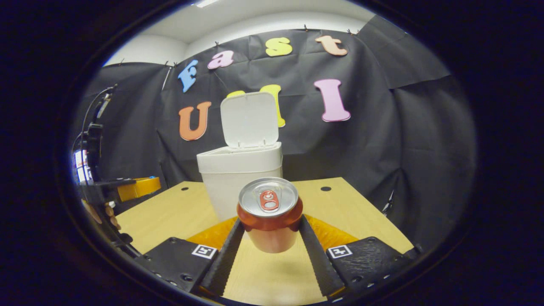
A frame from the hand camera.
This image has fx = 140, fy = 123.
### The pop can is how far from the camera, in m?
It's roughly 0.098 meters from the lens.

### What's the distance from my viewpoint to the surface at (x=241, y=80), in m?
It's about 0.745 meters away.

